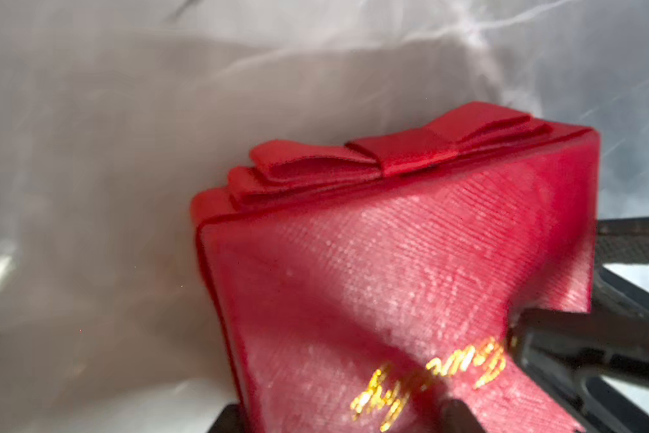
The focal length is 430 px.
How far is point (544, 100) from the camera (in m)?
0.131
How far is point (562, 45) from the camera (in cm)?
12.9
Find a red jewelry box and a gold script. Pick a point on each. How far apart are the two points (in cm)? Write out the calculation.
Red jewelry box: pixel (375, 249), depth ≈ 7.8 cm
Gold script: pixel (482, 356), depth ≈ 9.5 cm
Difference across the image ≈ 3.5 cm
Depth difference = 9.5 - 7.8 = 1.7 cm
Distance = √(difference across the image² + depth difference²) = √(3.5² + 1.7²) = 3.9 cm
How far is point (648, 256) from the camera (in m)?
0.105
